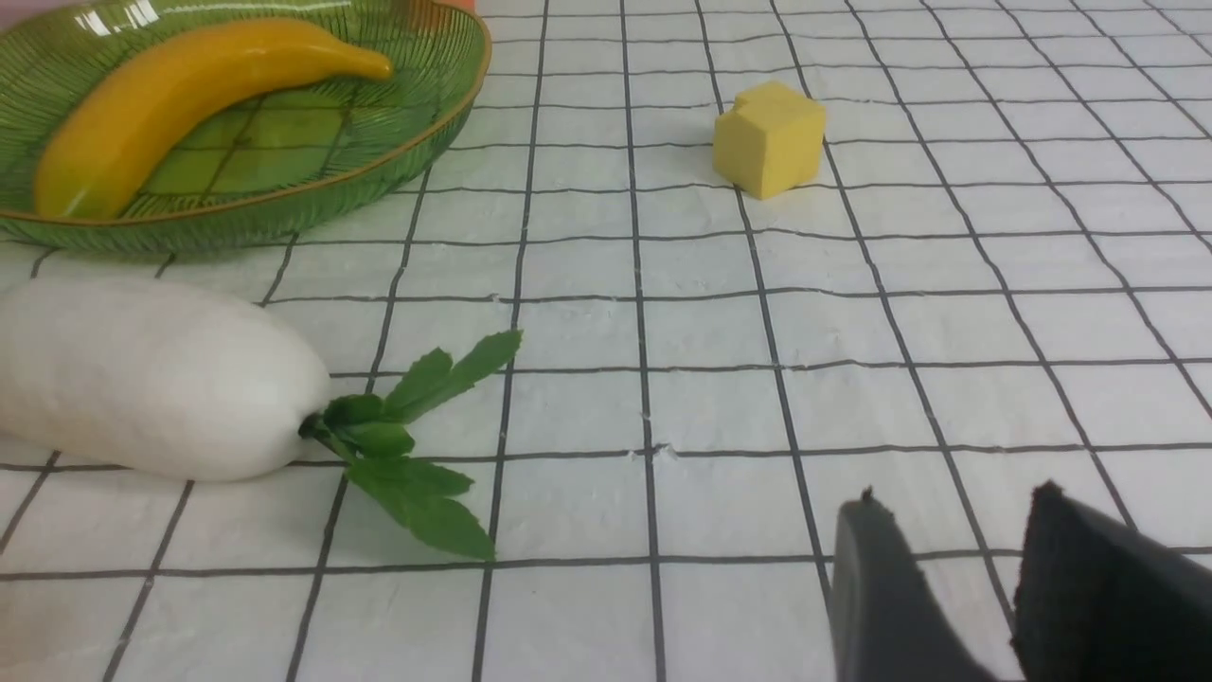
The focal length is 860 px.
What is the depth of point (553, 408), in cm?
30.5
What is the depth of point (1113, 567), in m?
0.091
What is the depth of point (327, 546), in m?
0.266
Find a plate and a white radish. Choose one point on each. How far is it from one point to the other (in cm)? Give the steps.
Plate: pixel (309, 150), depth: about 43.5 cm
White radish: pixel (162, 382), depth: about 25.5 cm
Gap in the image plane: about 11.4 cm
Depth gap = 43.5 - 25.5 = 18.0 cm
Straight-line distance = sqrt(gap in the image plane^2 + depth gap^2) = sqrt(11.4^2 + 18.0^2) = 21.3 cm
